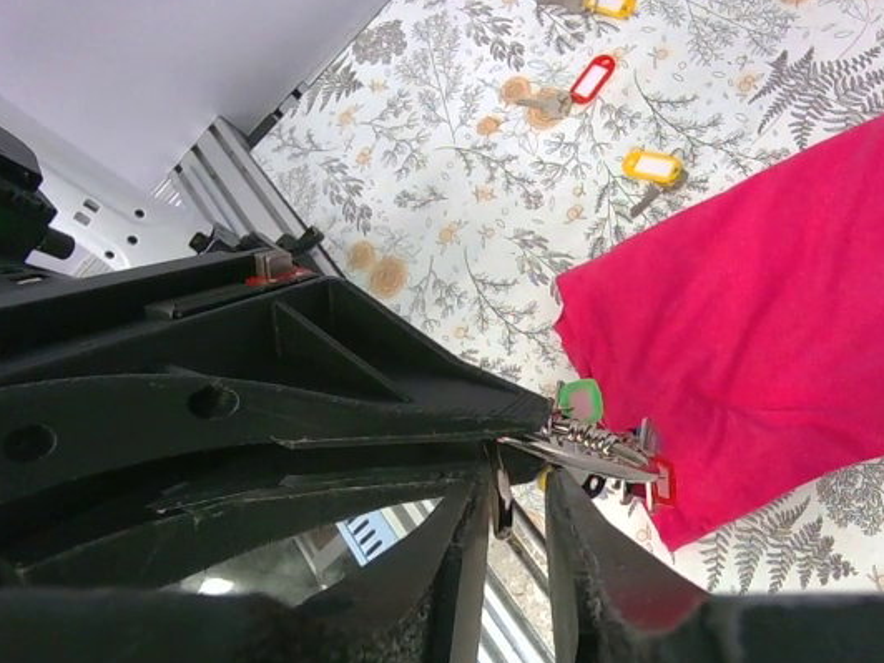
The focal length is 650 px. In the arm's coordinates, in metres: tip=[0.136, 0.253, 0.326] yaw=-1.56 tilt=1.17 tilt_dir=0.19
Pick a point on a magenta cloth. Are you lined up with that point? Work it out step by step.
Magenta cloth: pixel (838, 313)
Going straight down, the gripper lands at: (702, 541)
Gap right in the image ≈ 0.099 m
Gap up in the image ≈ 0.141 m
Image right, in the arm's axes = (cos(yaw), sin(yaw)) = (cos(-1.56), sin(-1.56)) = (0.011, -1.000)
Image up, in the arm's axes = (-sin(yaw), cos(yaw)) = (1.000, 0.011)
Move = gap right × image right + gap up × image up = 0.099 × (0.011, -1.000) + 0.141 × (1.000, 0.011) = (0.142, -0.097) m
Target = tip + move = (0.136, 0.253) + (0.142, -0.097) = (0.278, 0.156) m
Distance to move = √(0.142² + (-0.097)²) = 0.172 m
Lined up (within 0.02 m)? 0.172 ≥ 0.02, so no
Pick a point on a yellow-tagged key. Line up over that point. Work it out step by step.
Yellow-tagged key: pixel (650, 166)
Going straight down, the gripper lands at: (702, 541)
Gap right in the image ≈ -0.018 m
Gap up in the image ≈ 0.285 m
Image right, in the arm's axes = (cos(yaw), sin(yaw)) = (cos(-1.56), sin(-1.56)) = (0.011, -1.000)
Image up, in the arm's axes = (-sin(yaw), cos(yaw)) = (1.000, 0.011)
Move = gap right × image right + gap up × image up = -0.018 × (0.011, -1.000) + 0.285 × (1.000, 0.011) = (0.285, 0.021) m
Target = tip + move = (0.136, 0.253) + (0.285, 0.021) = (0.421, 0.274) m
Distance to move = √(0.285² + 0.021²) = 0.286 m
Lined up to begin with (within 0.02 m)? 0.286 ≥ 0.02, so no
